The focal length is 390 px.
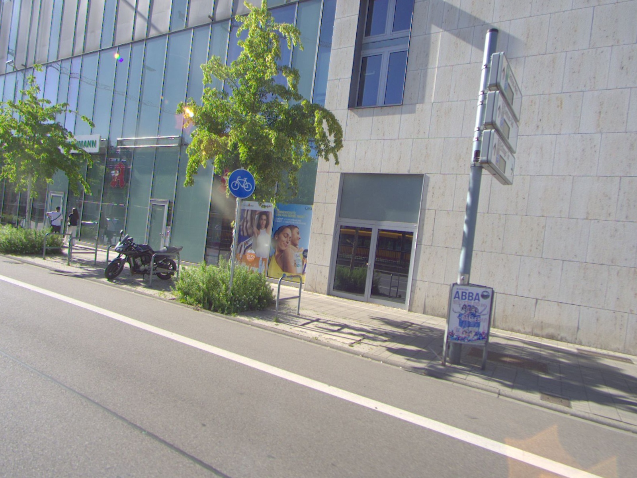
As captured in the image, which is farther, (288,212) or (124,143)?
(124,143)

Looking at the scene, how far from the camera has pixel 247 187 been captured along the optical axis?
27.3ft

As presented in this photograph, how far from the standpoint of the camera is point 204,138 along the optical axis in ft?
26.1

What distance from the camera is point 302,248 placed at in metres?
12.6

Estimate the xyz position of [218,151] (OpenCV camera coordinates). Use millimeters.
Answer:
(-2243, -1880, 8822)

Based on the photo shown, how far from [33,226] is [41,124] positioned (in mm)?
3529

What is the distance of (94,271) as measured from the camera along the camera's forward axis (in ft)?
37.6

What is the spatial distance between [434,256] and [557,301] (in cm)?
287

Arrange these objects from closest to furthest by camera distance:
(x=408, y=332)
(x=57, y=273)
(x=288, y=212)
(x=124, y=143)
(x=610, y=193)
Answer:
(x=408, y=332), (x=610, y=193), (x=57, y=273), (x=288, y=212), (x=124, y=143)

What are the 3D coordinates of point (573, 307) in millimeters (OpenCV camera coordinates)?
(5611, 1447, 8725)

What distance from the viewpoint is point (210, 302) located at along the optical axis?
858cm

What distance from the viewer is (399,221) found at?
10906 millimetres

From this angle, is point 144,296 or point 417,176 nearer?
point 144,296

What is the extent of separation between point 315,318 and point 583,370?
491cm

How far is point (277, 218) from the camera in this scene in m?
13.2

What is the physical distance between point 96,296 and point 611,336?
10.8 metres

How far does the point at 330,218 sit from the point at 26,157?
10341 mm

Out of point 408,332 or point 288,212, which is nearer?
point 408,332

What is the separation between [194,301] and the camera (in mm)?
8451

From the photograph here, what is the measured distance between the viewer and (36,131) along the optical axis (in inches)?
523

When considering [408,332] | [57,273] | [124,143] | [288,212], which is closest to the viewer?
[408,332]

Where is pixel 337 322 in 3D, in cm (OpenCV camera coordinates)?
(39, 170, 835)

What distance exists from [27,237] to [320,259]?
1043 centimetres
